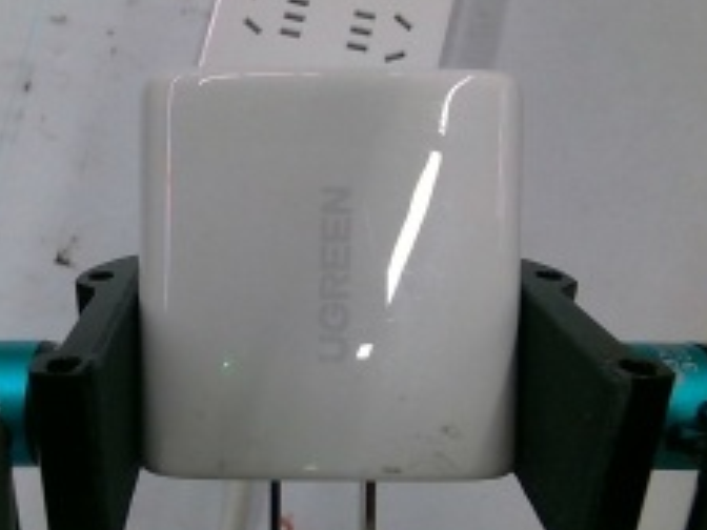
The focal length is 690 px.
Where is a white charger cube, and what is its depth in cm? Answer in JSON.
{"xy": [332, 257], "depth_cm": 8.5}
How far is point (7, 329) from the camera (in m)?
0.28
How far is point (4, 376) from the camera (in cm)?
8.3
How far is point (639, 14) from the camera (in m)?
0.28
